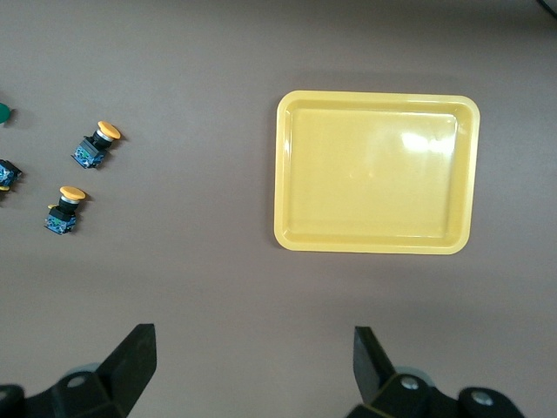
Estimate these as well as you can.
Query: Estimate how far from the lens the point at (432, 41) is.
Result: 0.561 meters
Query: How far is the point at (208, 265) from where the picture was taken?
Result: 0.606 meters
Query: camera to the point at (27, 303) distance pls
Result: 0.617 meters
Query: How far are the point at (208, 265) and the point at (432, 41) from each other?
Result: 0.545 meters
